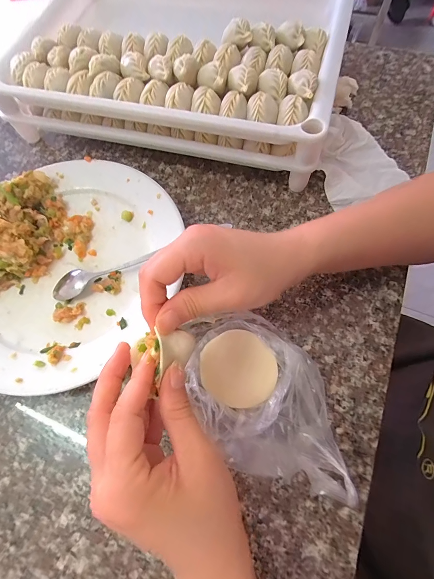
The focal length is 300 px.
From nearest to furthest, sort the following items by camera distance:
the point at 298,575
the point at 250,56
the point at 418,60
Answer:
the point at 298,575, the point at 250,56, the point at 418,60

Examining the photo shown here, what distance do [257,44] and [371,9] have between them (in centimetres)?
166.4

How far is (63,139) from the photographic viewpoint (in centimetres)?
38.9

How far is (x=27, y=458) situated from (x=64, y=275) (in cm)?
16.3

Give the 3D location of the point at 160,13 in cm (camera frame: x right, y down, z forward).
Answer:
(-8.0, -39.1, 40.5)

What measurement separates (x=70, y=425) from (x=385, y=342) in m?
0.287

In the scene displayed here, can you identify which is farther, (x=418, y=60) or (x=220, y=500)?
(x=418, y=60)

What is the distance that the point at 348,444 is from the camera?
0.242 m

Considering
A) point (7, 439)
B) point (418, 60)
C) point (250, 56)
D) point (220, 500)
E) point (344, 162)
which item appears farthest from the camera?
point (418, 60)

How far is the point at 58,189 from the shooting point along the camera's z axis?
0.337 metres

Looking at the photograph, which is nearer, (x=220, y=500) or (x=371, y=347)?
(x=220, y=500)

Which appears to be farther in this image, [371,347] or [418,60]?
[418,60]

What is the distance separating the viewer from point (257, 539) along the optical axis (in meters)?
0.228

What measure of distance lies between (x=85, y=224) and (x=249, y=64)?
237 millimetres

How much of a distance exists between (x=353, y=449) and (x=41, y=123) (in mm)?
462

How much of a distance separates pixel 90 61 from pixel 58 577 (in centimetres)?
46.4

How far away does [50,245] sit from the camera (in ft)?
1.032

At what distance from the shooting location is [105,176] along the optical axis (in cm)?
33.4

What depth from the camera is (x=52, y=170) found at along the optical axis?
33.8 cm

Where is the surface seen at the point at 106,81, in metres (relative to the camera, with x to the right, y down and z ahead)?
(-0.116, -0.219, 0.305)

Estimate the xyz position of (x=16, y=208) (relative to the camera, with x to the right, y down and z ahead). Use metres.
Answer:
(-0.204, -0.083, 0.301)

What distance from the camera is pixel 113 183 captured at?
1.091 ft

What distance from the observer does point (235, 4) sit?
371mm
